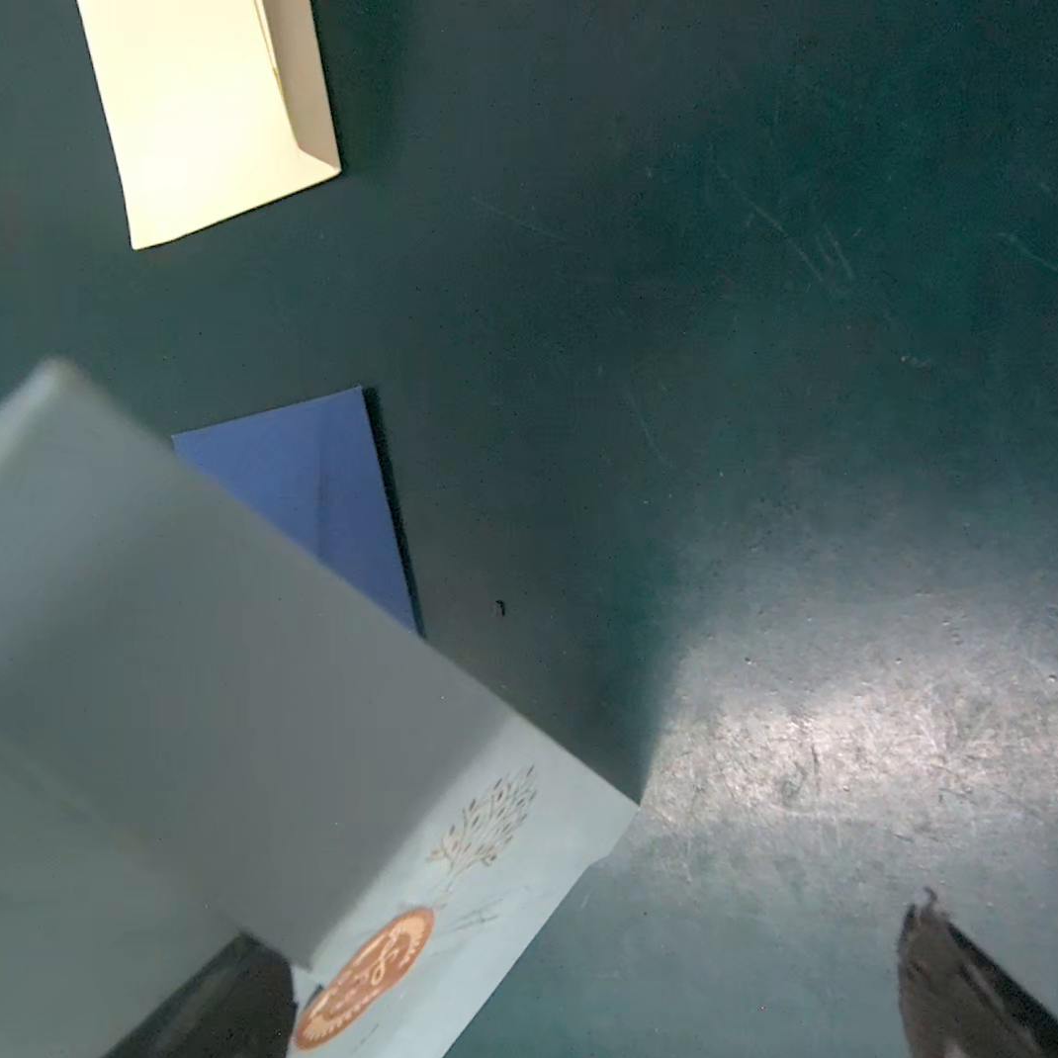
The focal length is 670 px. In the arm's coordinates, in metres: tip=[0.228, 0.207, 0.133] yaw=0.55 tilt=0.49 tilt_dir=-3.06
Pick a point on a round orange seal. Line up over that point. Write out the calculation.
Round orange seal: pixel (379, 966)
Spot straight below the gripper: (761, 663)
Error right in the image: about -0.047 m
Error up in the image: about -0.024 m
Image right, in the arm's axes = (cos(yaw), sin(yaw)) = (cos(0.55), sin(0.55)) = (0.853, 0.523)
Image up, in the arm's axes = (-sin(yaw), cos(yaw)) = (-0.523, 0.853)
Move = error right * image right + error up * image up = -0.047 * (0.853, 0.523) + (-0.024) * (-0.523, 0.853) = (-0.028, -0.045) m
Goal = tip + move = (0.228, 0.207) + (-0.028, -0.045) = (0.200, 0.162) m
Length of the move = sqrt((-0.028)^2 + (-0.045)^2) = 0.053 m
Lined up already (within 0.02 m)? 0.053 >= 0.02, so no
